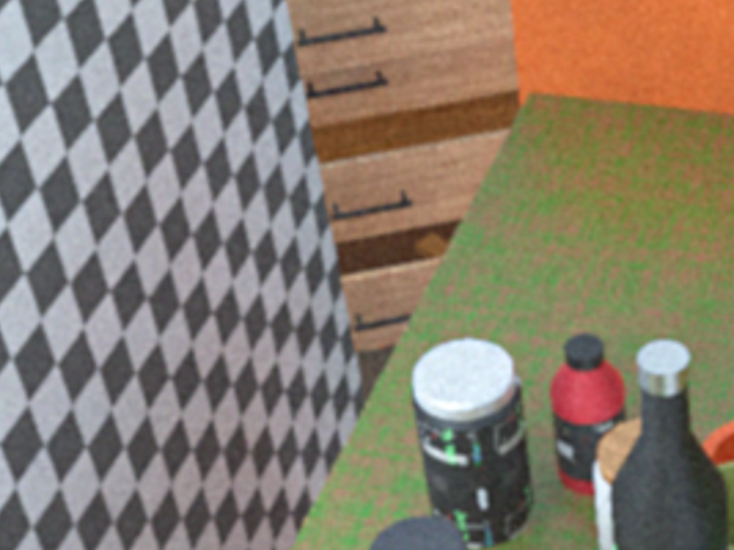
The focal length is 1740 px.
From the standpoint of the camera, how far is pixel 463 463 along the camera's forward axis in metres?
1.262

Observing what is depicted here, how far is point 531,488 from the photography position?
132.6cm

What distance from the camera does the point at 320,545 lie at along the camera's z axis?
4.437 feet

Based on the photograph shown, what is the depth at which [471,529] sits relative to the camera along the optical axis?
130.5 centimetres
